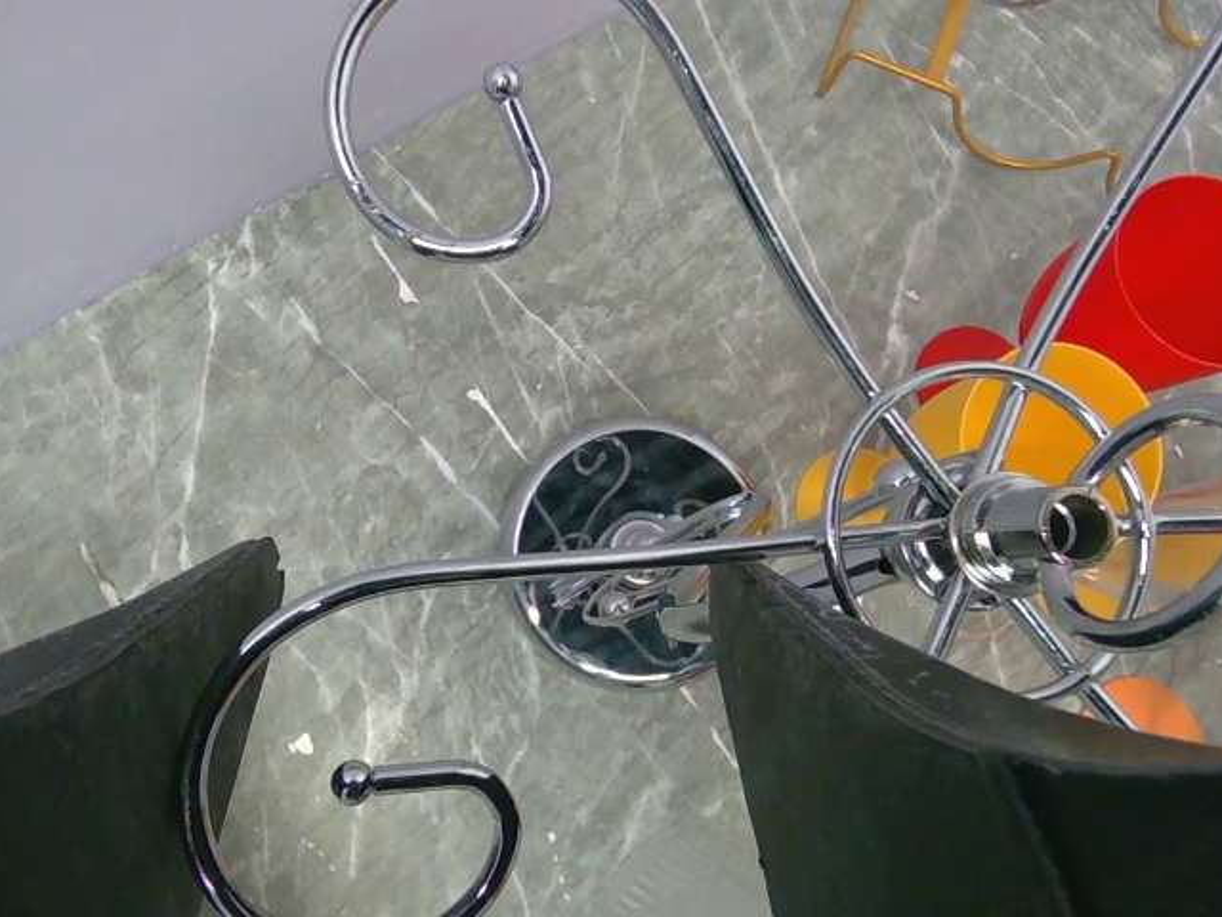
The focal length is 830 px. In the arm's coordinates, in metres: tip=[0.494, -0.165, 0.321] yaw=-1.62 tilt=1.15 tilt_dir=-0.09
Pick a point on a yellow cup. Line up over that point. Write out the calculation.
Yellow cup: at (1053, 440)
Spot straight below the gripper: (469, 644)
Gap right in the image ≈ 0.248 m
Gap up in the image ≈ 0.081 m
Image right, in the arm's axes = (cos(yaw), sin(yaw)) = (cos(-1.62), sin(-1.62)) = (-0.049, -0.999)
Image up, in the arm's axes = (-sin(yaw), cos(yaw)) = (0.999, -0.049)
Move = gap right × image right + gap up × image up = 0.248 × (-0.049, -0.999) + 0.081 × (0.999, -0.049) = (0.069, -0.252) m
Goal = tip + move = (0.494, -0.165) + (0.069, -0.252) = (0.563, -0.417) m
Distance to move = √(0.069² + (-0.252)²) = 0.261 m
Lined up before moving (within 0.02 m)? 0.261 ≥ 0.02, so no
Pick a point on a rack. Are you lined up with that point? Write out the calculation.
Rack: at (636, 507)
Spot straight below the gripper: (469, 644)
Gap right in the image ≈ 0.089 m
Gap up in the image ≈ 0.073 m
Image right, in the arm's axes = (cos(yaw), sin(yaw)) = (cos(-1.62), sin(-1.62)) = (-0.049, -0.999)
Image up, in the arm's axes = (-sin(yaw), cos(yaw)) = (0.999, -0.049)
Move = gap right × image right + gap up × image up = 0.089 × (-0.049, -0.999) + 0.073 × (0.999, -0.049) = (0.069, -0.092) m
Goal = tip + move = (0.494, -0.165) + (0.069, -0.092) = (0.563, -0.257) m
Distance to move = √(0.069² + (-0.092)²) = 0.115 m
Lined up (within 0.02 m)? 0.115 ≥ 0.02, so no
